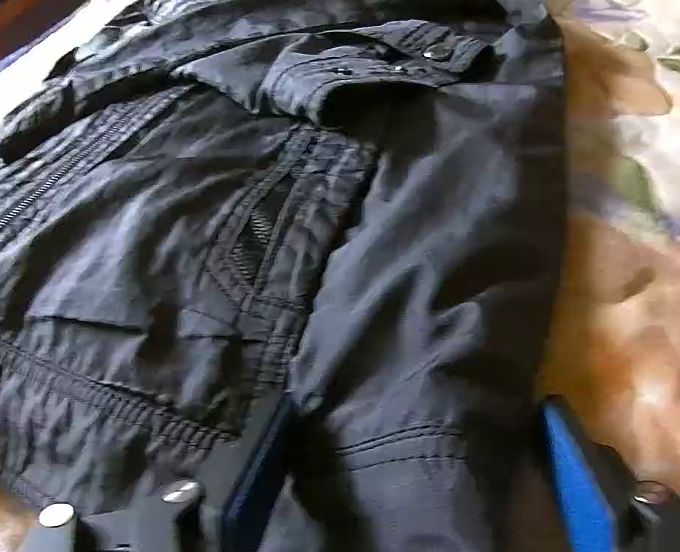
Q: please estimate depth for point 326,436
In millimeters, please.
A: 114 mm
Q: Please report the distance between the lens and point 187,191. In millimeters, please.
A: 186 mm
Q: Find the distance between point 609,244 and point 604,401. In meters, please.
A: 0.066 m
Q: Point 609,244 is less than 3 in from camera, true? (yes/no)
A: No
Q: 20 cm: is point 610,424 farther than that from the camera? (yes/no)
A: No
